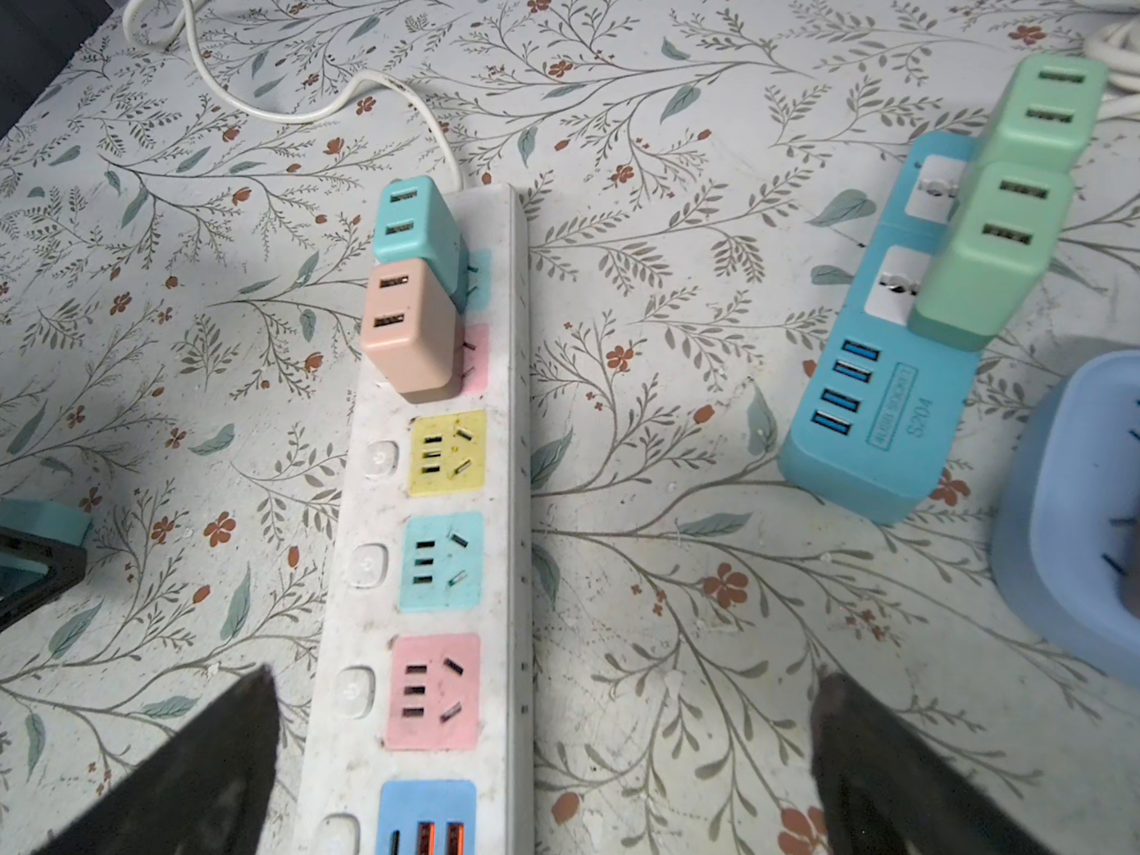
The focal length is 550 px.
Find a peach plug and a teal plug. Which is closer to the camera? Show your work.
Peach plug: at (401, 326), depth ≈ 20.9 cm
Teal plug: at (409, 220), depth ≈ 23.2 cm
Compare the depths: 20.9 < 23.2
Closer to the camera: peach plug
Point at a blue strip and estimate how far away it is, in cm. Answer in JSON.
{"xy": [886, 419], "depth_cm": 19.7}
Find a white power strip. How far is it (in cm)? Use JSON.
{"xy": [376, 590], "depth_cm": 21.5}
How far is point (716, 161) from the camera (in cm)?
30.7
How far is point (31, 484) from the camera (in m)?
0.32
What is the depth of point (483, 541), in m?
0.21
